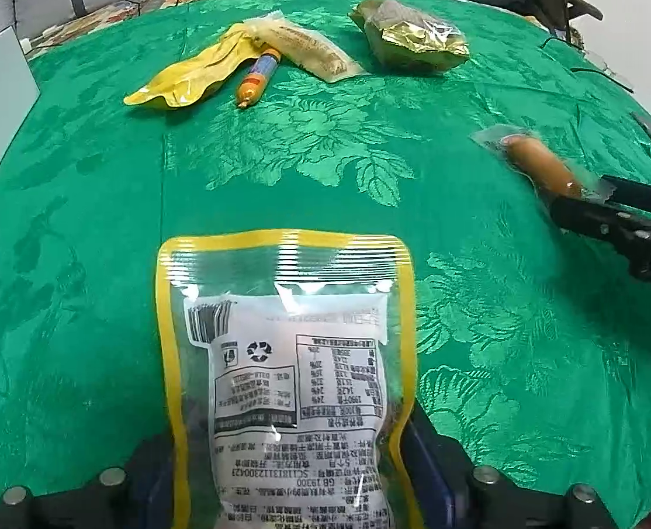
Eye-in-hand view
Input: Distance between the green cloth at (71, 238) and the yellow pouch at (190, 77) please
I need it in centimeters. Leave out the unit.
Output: 13.4
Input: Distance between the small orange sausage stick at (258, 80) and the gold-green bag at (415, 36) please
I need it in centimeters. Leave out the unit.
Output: 12.6
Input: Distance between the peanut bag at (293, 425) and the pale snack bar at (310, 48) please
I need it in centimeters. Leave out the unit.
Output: 26.5
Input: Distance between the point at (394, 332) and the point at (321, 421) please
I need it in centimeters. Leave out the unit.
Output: 4.1
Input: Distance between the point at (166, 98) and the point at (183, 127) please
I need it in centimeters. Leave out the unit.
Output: 2.3
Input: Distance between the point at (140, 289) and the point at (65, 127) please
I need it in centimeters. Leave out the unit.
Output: 20.0
